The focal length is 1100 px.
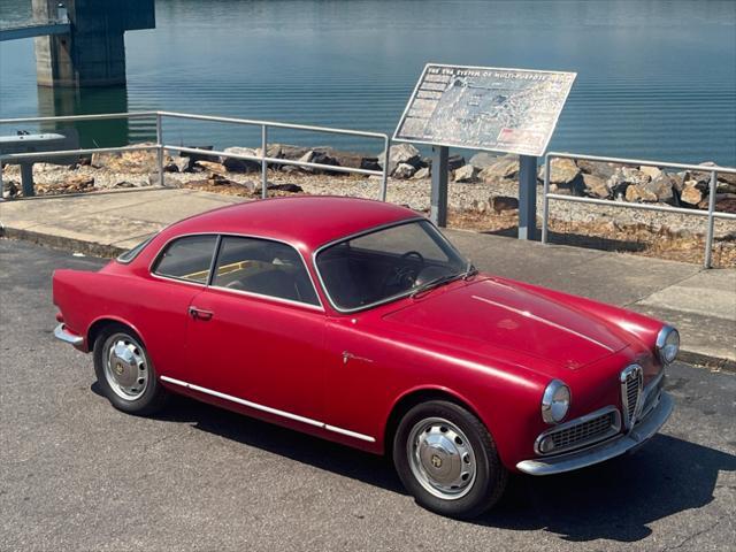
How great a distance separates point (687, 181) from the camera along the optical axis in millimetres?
19844

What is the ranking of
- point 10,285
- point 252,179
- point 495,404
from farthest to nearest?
point 252,179
point 10,285
point 495,404

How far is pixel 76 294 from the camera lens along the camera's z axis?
7047mm

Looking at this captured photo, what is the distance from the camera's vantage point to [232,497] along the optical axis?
5758 mm

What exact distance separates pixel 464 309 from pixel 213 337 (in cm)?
146

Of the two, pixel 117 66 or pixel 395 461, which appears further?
pixel 117 66

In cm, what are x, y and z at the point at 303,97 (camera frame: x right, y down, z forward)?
(-287, -789, 4862)

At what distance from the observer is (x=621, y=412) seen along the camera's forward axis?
5.49 m

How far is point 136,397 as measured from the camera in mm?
6891

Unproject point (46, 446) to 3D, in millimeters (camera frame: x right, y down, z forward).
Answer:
(-1889, 1004, 6480)

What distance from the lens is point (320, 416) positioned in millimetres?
5918

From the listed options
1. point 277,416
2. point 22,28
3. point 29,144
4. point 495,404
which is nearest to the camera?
point 495,404

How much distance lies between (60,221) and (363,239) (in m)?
7.49

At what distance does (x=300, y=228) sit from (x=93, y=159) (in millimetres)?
18415

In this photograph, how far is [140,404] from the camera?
6.85m

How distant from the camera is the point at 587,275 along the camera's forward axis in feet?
33.7

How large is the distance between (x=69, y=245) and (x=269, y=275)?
20.7 feet

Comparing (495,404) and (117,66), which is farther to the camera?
(117,66)

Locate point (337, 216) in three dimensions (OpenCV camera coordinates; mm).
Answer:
(-177, -344, 6410)

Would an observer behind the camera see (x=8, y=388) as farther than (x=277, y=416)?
Yes

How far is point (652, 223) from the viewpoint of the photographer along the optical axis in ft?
49.0

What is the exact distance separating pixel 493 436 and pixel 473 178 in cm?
1620

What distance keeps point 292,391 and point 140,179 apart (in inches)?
554
